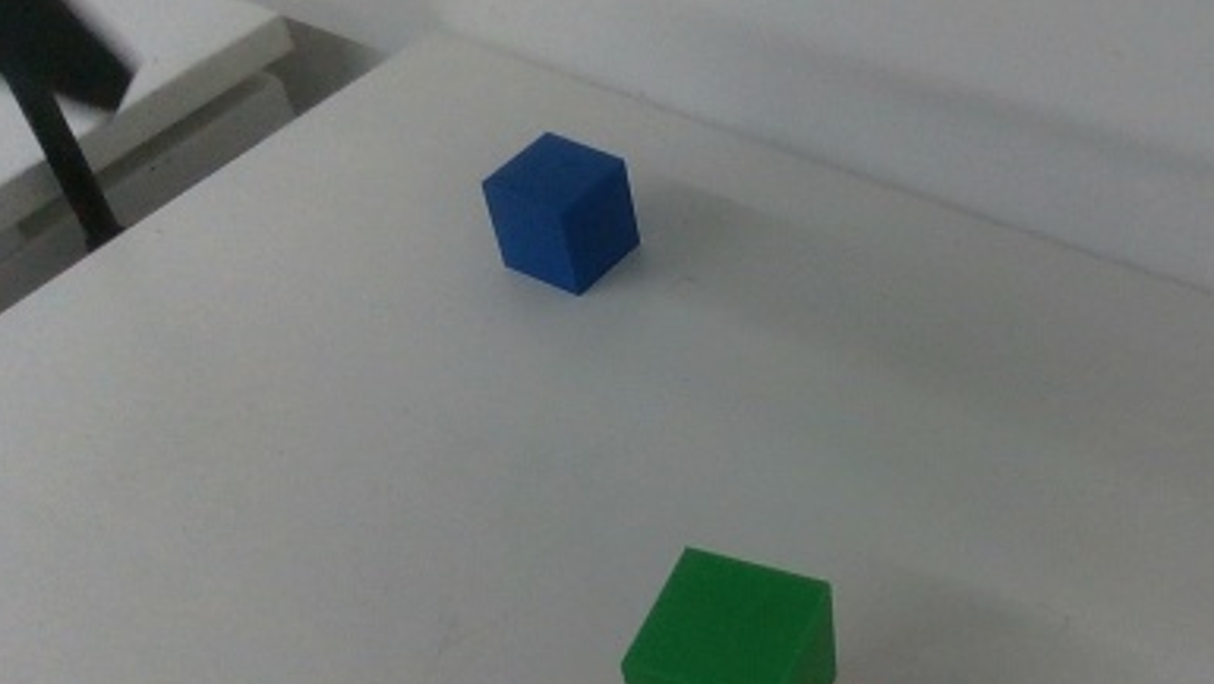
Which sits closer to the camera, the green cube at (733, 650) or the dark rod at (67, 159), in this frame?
The green cube.
